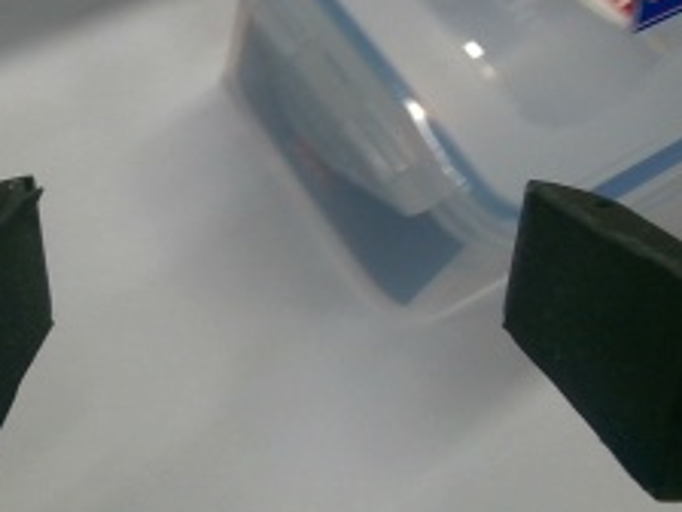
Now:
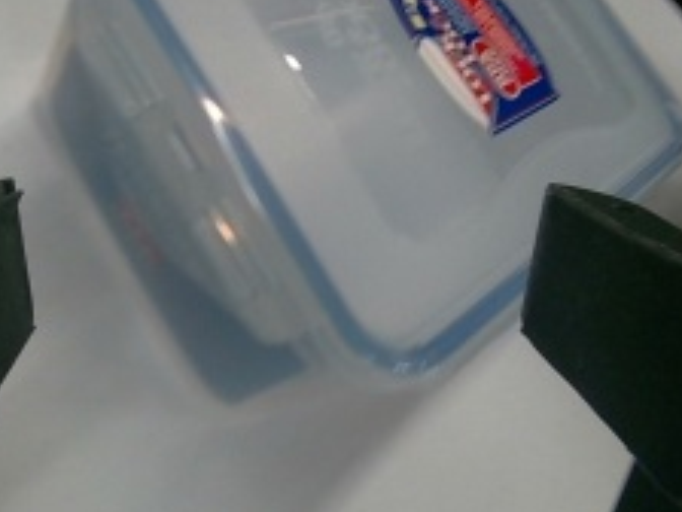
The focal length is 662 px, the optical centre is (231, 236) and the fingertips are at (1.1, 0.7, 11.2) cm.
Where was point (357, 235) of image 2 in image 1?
[489, 118]
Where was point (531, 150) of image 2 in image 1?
out of view
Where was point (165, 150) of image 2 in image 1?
[320, 74]
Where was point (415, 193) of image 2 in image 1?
[549, 84]
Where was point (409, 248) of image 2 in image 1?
[548, 132]
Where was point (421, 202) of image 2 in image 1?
[555, 91]
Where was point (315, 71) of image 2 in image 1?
out of view
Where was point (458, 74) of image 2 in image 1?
out of view
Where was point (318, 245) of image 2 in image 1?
[450, 126]
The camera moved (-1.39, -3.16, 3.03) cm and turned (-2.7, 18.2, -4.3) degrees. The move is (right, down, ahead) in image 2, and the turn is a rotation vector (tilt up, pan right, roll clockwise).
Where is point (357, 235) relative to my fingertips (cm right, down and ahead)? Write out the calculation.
Same point in image 1: (489, 118)
Lens distortion: small
Without the rotation = (489, 118) rotated by (2.7, -18.2, 4.3) degrees = (277, 106)
Shift in y = 106 - 235 = -129 px
Pixels from centre = 106 - 236 = -130 px
Depth = (focal length × move down - pixels from centre × move ahead) / shift = (662 × (-3.16) - (-130) × 3.03) / (-129) = (-2091.92 - (-393.9)) / (-129) = -1698.02 / (-129) = 13.2 cm
Right of the camera = (x - centre x) × depth / focal length = (357 - 231) × 13.2 / 662 = 2.5 cm
Down from the camera = (y - centre y) × depth / focal length = (235 - 236) × 13.2 / 662 = 0.0 cm
From the fingertips = (right, down, depth) - fingertips = (2.5, 0.0, 13.2) - (1.1, 0.7, 11.2) = (1.4, -0.7, 2.0) cm
Is that point where the fingertips would close? no
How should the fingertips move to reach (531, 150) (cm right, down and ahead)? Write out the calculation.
Same point in image 1: out of view, so can't triangulate
Depth by eye ≈ 17.7 cm
Right of the camera = (x - centre x) × depth / focal length = (531 - 231) × 17.7 / 662 = 8.0 cm
Down from the camera = (y - centre y) × depth / focal length = (150 - 236) × 17.7 / 662 = -2.3 cm
From the fingertips = (right, down, depth) - fingertips = (8.0, -2.3, 17.7) - (1.1, 0.7, 11.2) = (6.9, -3.0, 6.5) cm
Is that point where the fingertips would close? no
